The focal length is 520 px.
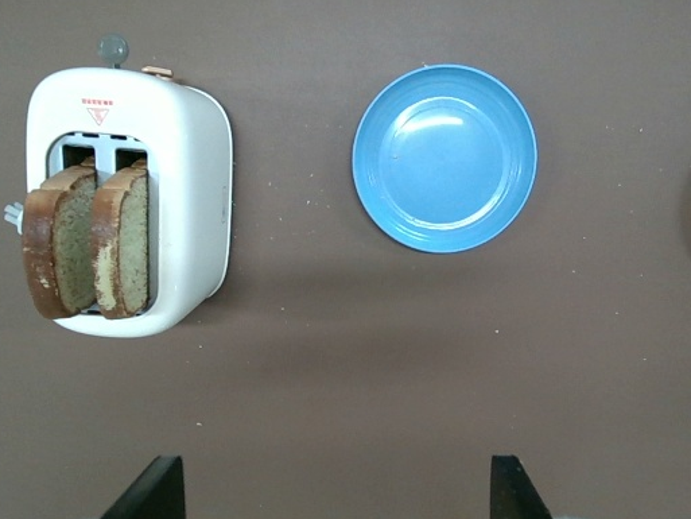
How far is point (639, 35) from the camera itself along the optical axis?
0.550 m

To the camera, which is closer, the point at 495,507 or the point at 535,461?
the point at 495,507

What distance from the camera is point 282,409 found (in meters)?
0.639

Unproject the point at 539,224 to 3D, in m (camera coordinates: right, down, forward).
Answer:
(0.224, -0.040, 0.591)

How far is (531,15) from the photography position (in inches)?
21.60

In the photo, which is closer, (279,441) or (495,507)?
(495,507)

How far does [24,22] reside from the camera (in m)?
0.558

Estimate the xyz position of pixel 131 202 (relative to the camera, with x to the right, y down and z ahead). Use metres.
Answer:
(-0.159, -0.042, 0.398)

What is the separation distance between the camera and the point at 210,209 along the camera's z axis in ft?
1.637

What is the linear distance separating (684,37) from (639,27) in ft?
0.173

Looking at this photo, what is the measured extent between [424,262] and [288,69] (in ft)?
0.849

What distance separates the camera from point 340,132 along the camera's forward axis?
0.575 meters

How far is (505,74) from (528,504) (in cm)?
52.9

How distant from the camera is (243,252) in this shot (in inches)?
23.70

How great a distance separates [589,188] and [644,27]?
17.8 cm

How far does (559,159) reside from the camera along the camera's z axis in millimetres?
577

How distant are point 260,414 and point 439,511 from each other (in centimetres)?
26.6

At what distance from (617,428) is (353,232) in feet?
1.374

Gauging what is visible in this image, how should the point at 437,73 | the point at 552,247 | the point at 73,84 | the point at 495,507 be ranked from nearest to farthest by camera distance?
the point at 495,507 < the point at 73,84 < the point at 437,73 < the point at 552,247

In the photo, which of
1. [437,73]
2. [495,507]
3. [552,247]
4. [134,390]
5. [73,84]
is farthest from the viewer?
[134,390]

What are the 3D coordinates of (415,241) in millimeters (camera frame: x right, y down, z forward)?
(78, -19, 578)

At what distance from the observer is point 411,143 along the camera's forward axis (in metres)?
0.569

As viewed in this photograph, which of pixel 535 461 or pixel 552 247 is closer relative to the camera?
pixel 552 247
